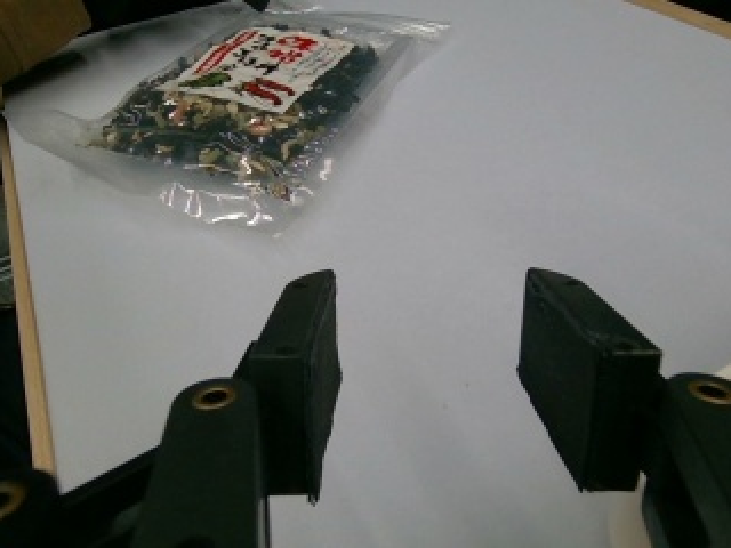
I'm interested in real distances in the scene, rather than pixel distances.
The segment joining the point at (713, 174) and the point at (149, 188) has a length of 32.3 centimetres.
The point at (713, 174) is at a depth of 27.1 centimetres.
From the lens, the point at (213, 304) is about 24.2 centimetres away.
